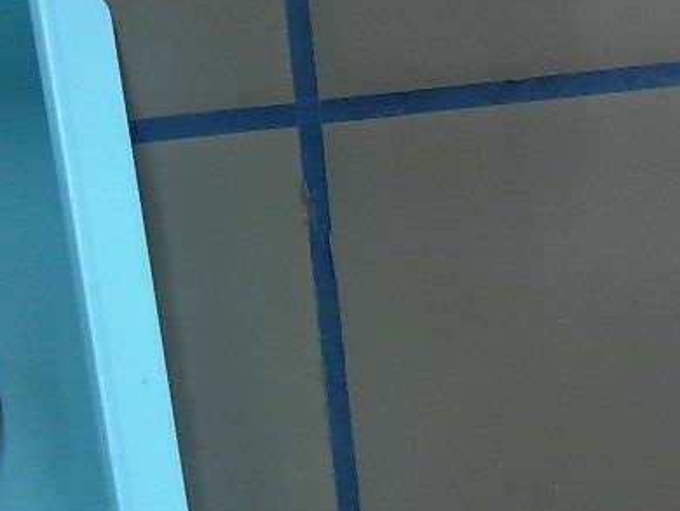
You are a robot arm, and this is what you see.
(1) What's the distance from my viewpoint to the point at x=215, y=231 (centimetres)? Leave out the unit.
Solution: 35.3
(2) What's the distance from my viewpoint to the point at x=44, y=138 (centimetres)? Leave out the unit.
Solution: 35.2
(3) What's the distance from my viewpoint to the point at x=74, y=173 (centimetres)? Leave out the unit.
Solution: 25.4
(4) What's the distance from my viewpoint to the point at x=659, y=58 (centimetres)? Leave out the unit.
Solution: 34.0
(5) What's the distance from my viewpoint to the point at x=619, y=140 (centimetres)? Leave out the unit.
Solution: 34.3
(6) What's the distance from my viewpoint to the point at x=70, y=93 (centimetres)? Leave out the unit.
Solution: 26.2
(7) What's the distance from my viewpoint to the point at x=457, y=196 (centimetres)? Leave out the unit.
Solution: 34.8
